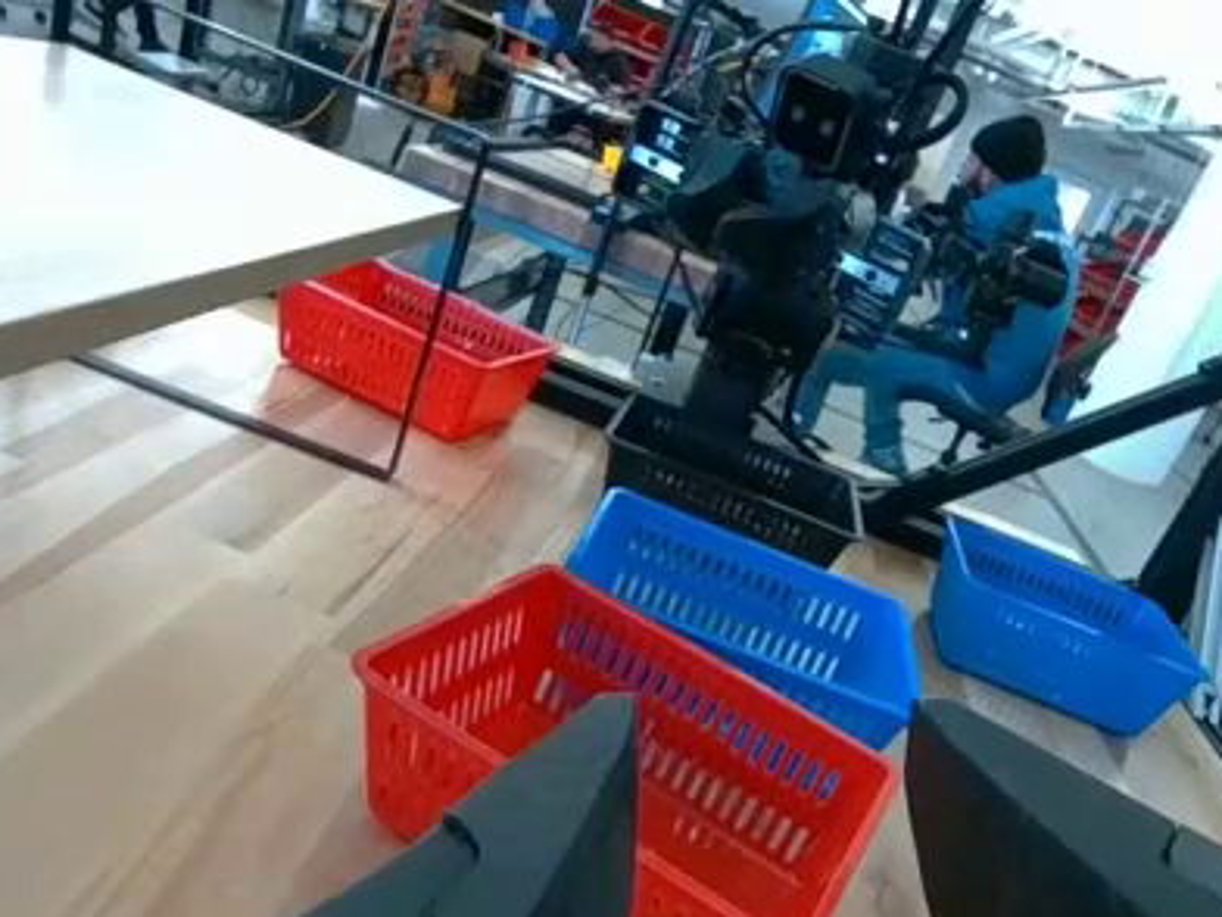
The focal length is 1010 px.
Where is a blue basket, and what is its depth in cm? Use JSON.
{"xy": [1055, 634], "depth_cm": 59.0}
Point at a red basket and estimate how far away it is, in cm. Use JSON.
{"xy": [765, 784], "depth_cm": 36.5}
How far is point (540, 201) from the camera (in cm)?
180.5
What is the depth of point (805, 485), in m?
0.694
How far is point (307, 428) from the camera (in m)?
0.559
